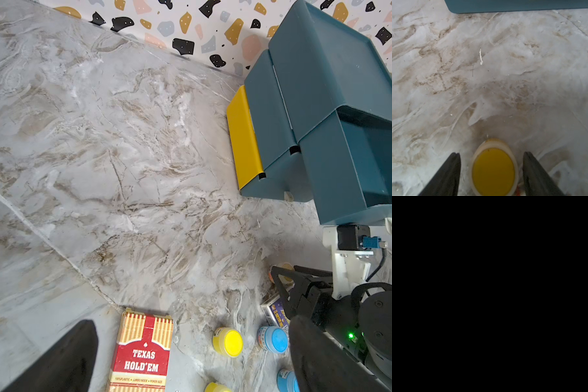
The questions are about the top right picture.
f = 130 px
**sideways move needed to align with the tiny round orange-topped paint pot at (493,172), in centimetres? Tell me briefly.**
Estimate: 0.1 cm to the right.

